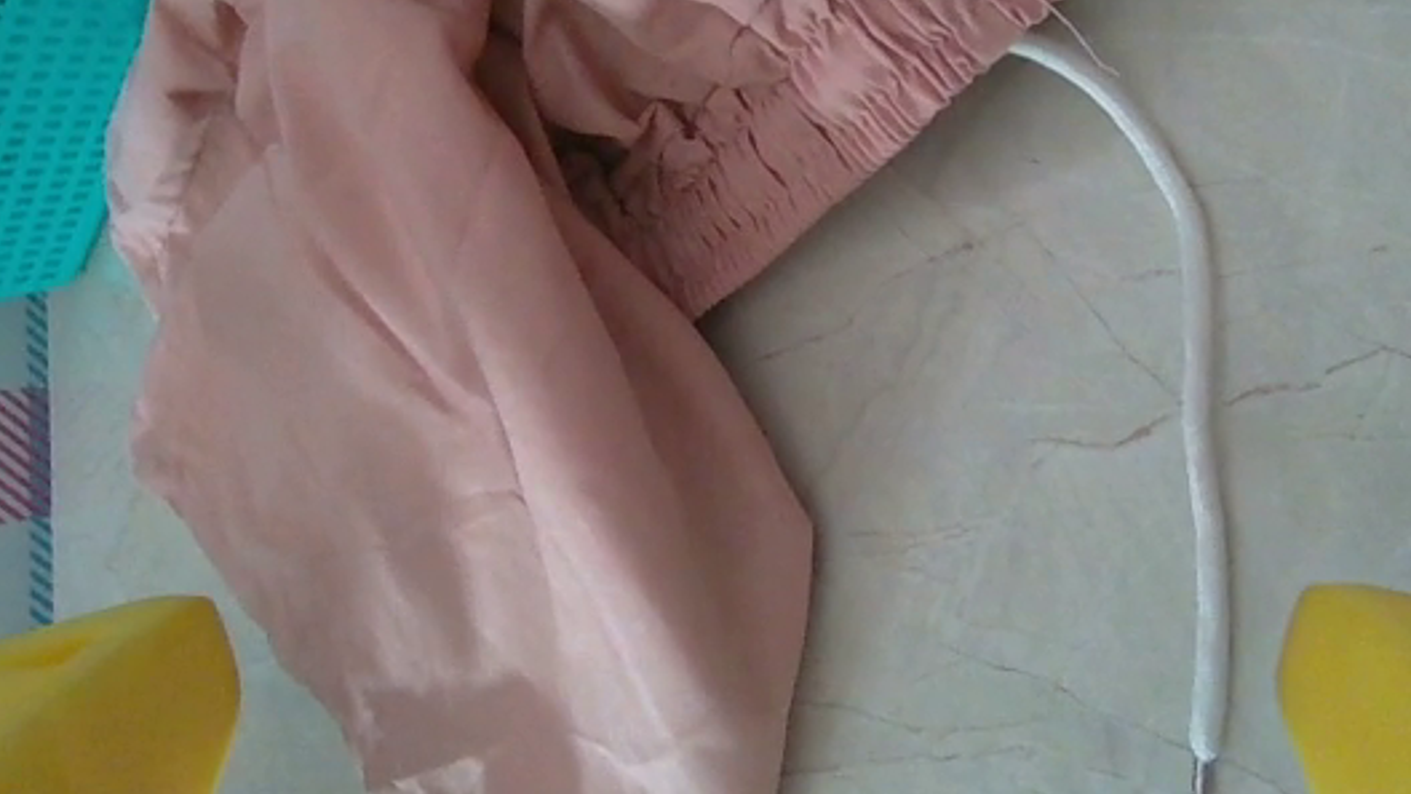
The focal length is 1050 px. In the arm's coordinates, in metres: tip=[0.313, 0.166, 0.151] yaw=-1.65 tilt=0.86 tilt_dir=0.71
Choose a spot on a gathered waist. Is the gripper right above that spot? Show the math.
Gathered waist: pixel (883, 38)
Spot straight below the gripper: (1218, 492)
Error right in the picture ~ -0.040 m
Error up in the picture ~ 0.085 m
Picture right, in the arm's axes = (cos(yaw), sin(yaw)) = (cos(-1.65), sin(-1.65)) = (-0.079, -0.997)
Picture up, in the arm's axes = (-sin(yaw), cos(yaw)) = (0.997, -0.079)
Move = error right * picture right + error up * picture up = -0.040 * (-0.079, -0.997) + 0.085 * (0.997, -0.079) = (0.088, 0.033) m
Goal = tip + move = (0.313, 0.166) + (0.088, 0.033) = (0.401, 0.199) m
Distance to move = sqrt(0.088**2 + 0.033**2) = 0.094 m
Lined up (within 0.02 m)? 0.094 >= 0.02, so no
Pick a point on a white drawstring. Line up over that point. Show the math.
White drawstring: pixel (1190, 356)
Spot straight below the gripper: (1218, 492)
Error right in the picture ~ -0.004 m
Error up in the picture ~ 0.026 m
Picture right, in the arm's axes = (cos(yaw), sin(yaw)) = (cos(-1.65), sin(-1.65)) = (-0.079, -0.997)
Picture up, in the arm's axes = (-sin(yaw), cos(yaw)) = (0.997, -0.079)
Move = error right * picture right + error up * picture up = -0.004 * (-0.079, -0.997) + 0.026 * (0.997, -0.079) = (0.026, 0.002) m
Goal = tip + move = (0.313, 0.166) + (0.026, 0.002) = (0.339, 0.168) m
Distance to move = sqrt(0.026**2 + 0.002**2) = 0.026 m
Lined up to begin with (within 0.02 m)? 0.026 >= 0.02, so no
